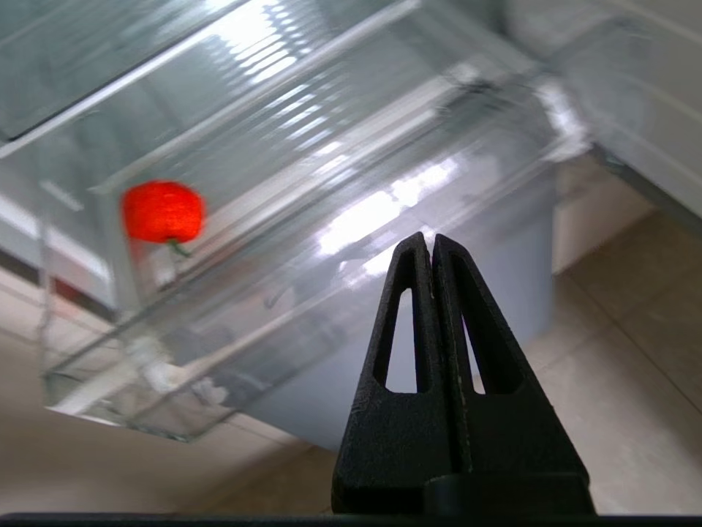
Tell me if the spot at pixel x=113, y=119 is nearer to the camera than 930 millimeters. Yes.
what depth is the spot at pixel x=321, y=482 at
Measure in mm. 1153
depth of the spot at pixel x=252, y=200
Measure in mm. 562
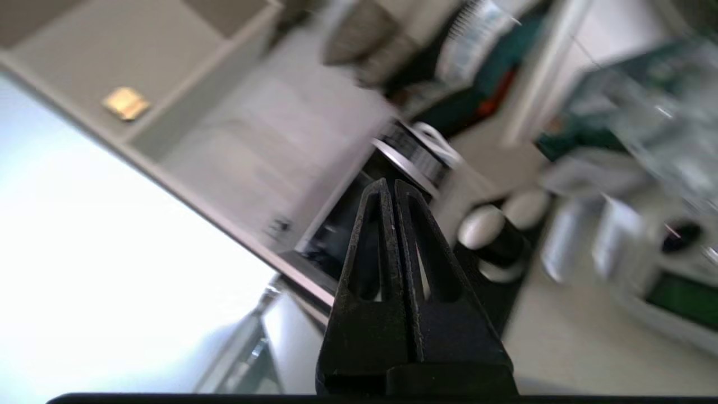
Tell me if the spot at pixel x=667, y=146 is nearer to the camera than 800 millimeters. Yes.
what depth is the spot at pixel x=425, y=186 at
Measure in mm. 1131
depth of the spot at pixel x=601, y=203
Measure in mm. 566
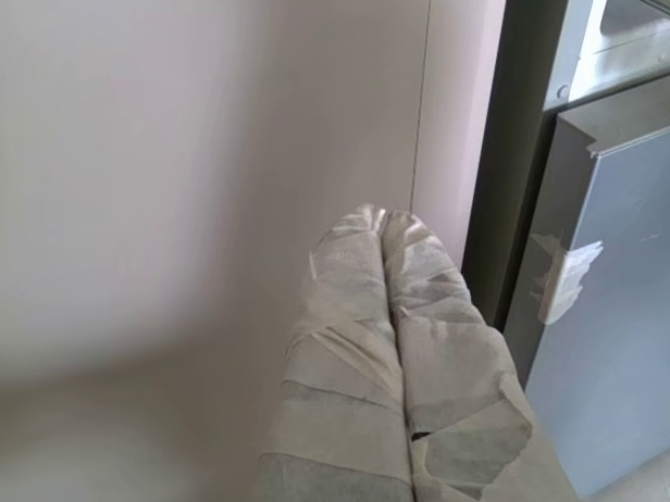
Tell me if the spot at pixel x=281, y=309 is nearer to the camera than 1000 millimeters. Yes.
what depth is the white cabinet panel at x=2, y=200 at
Measure in mm. 409
depth of the spot at pixel x=138, y=36
Measure in mm. 390
